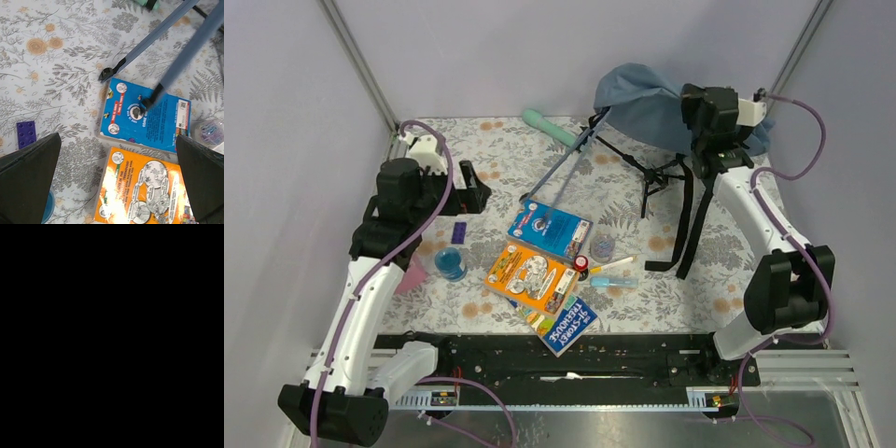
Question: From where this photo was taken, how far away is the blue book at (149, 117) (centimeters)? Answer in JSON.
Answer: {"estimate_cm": 42.6}

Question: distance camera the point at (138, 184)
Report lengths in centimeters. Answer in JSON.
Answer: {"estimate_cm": 36.3}

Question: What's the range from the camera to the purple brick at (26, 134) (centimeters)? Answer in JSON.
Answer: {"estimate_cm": 37.3}

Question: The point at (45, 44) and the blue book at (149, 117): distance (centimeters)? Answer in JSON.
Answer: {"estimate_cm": 27.1}

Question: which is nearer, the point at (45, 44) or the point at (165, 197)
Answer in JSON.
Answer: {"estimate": "point at (165, 197)"}

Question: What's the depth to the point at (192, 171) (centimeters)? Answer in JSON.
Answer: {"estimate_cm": 11.4}

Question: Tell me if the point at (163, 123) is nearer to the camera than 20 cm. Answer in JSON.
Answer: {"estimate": false}

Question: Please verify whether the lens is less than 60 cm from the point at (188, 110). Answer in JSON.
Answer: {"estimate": true}

